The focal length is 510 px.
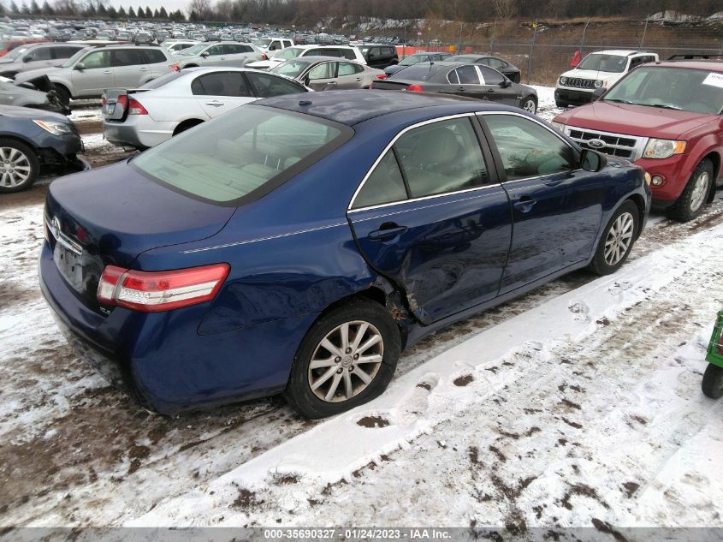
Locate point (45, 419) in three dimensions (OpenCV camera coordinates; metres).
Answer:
(-1.67, 0.79, 2.72)

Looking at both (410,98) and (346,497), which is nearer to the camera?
(346,497)

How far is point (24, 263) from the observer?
15.3ft

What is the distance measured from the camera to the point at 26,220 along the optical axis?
573cm

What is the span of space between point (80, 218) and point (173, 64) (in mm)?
14897

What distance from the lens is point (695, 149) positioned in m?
5.94

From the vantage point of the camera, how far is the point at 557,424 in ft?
9.25

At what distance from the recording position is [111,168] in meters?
3.14

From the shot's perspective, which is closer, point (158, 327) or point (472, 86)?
point (158, 327)

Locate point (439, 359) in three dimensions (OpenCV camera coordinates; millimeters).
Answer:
(515, 583, 3396)

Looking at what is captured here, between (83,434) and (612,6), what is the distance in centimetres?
6550

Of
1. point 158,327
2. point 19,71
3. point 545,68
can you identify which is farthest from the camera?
point 545,68

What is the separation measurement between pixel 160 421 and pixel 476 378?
6.04 feet

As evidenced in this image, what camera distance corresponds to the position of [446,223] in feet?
9.91

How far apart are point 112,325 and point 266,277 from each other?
0.69 m

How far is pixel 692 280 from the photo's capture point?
4695 millimetres

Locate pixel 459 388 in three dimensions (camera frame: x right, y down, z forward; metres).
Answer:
(0.59, 0.70, 3.08)

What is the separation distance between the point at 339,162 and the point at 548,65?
2963 cm

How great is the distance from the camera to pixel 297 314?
8.04 ft

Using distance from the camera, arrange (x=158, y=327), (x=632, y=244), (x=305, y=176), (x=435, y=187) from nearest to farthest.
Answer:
(x=158, y=327), (x=305, y=176), (x=435, y=187), (x=632, y=244)

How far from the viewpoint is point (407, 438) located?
8.75ft

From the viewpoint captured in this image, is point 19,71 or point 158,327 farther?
point 19,71

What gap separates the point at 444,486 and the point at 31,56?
2020cm
